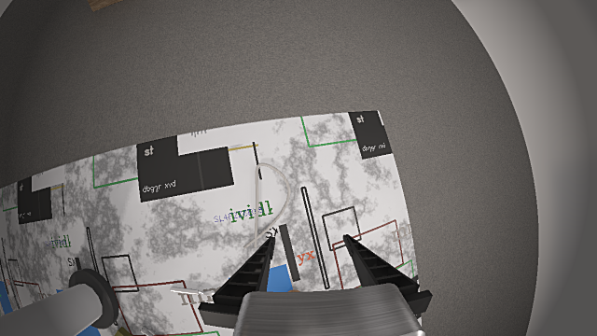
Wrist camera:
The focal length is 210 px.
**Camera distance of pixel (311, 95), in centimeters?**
~103.8 centimeters

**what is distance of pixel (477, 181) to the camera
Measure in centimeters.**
~134.0 centimeters

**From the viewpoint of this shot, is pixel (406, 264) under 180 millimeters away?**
nope

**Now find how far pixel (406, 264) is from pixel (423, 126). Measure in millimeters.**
~1225 millimeters

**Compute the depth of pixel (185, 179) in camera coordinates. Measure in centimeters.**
~24.3 centimeters

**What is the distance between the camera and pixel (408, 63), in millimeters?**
~1360 millimeters

